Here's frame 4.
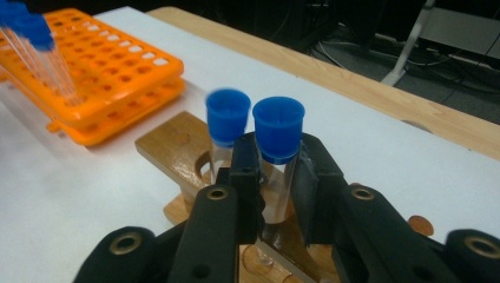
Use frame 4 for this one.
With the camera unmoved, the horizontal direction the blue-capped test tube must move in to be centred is right.
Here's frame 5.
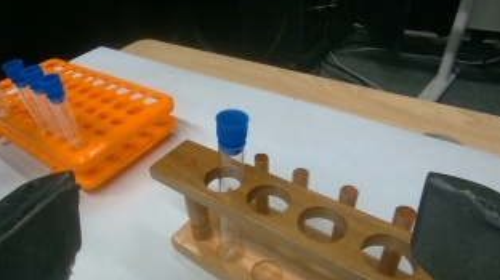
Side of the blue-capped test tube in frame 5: left.
